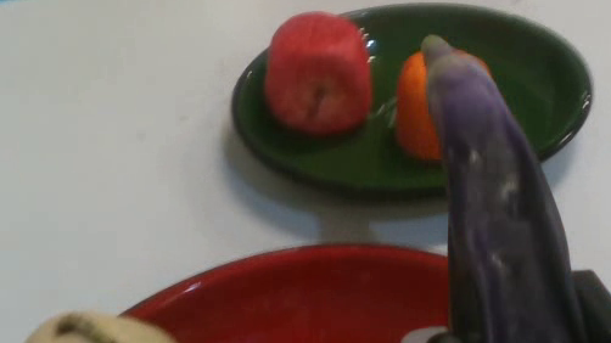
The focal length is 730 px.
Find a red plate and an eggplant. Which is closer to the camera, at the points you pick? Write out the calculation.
Red plate: pixel (263, 320), depth ≈ 33.4 cm
Eggplant: pixel (513, 301), depth ≈ 16.9 cm
Compare the depths: 16.9 < 33.4
Answer: eggplant
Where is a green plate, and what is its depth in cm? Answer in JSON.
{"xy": [539, 73], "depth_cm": 48.1}
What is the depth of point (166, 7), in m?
0.634
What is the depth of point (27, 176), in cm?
45.4
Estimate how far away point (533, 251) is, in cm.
17.6
